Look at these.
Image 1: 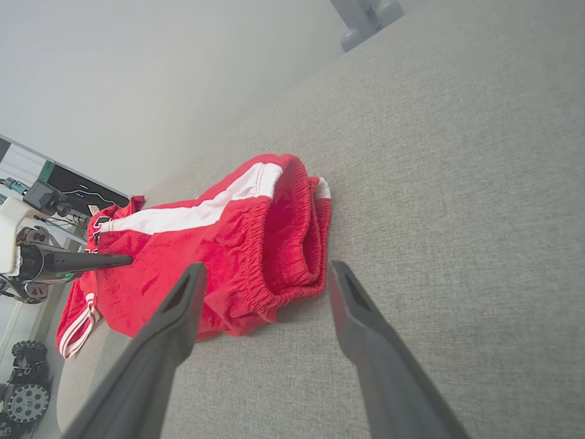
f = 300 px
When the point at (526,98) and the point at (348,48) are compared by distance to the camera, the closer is the point at (526,98).
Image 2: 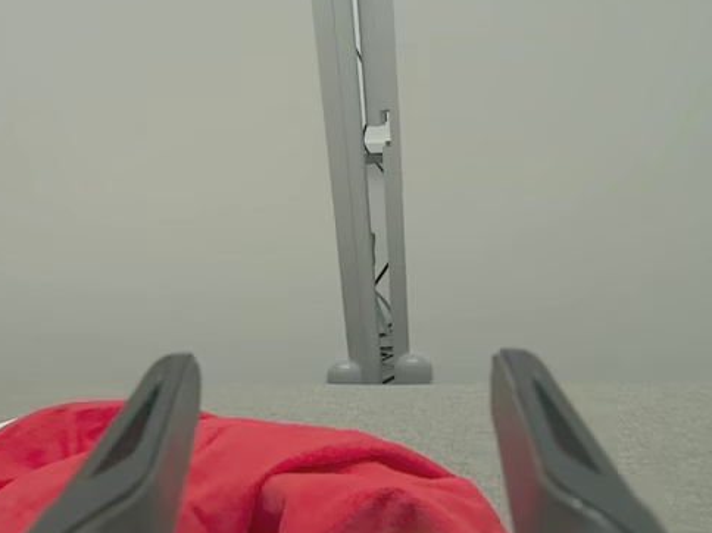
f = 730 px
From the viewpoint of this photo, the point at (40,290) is 30.9 inches away.
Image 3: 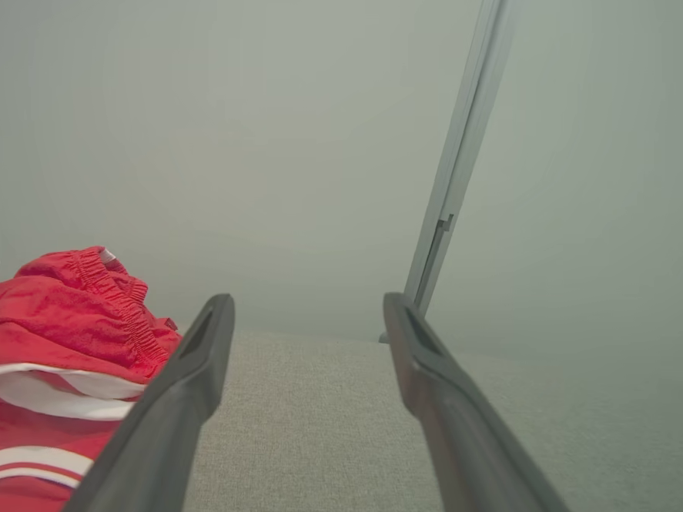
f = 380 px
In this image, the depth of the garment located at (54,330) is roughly 8.9 inches.
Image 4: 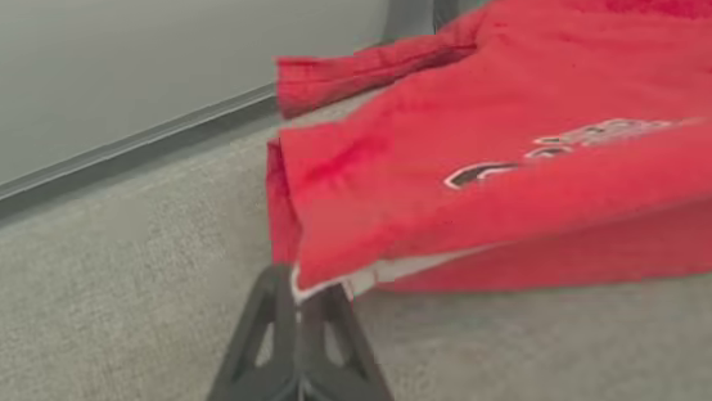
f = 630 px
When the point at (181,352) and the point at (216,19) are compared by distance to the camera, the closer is the point at (181,352).
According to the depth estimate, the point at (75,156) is 18.8 inches from the camera.
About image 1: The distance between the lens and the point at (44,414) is 57.5 inches.
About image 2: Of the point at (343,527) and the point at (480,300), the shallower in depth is the point at (343,527).
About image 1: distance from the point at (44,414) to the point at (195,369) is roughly 77.3 inches
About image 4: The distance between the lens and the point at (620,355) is 8.5 inches.
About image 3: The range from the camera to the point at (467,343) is 34.0 inches.
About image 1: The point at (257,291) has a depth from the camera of 7.5 inches.
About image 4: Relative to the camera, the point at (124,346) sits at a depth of 8.3 inches.
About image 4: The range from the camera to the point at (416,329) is 8.6 inches.
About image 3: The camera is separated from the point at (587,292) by 33.7 inches.
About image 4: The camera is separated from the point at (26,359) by 8.1 inches.
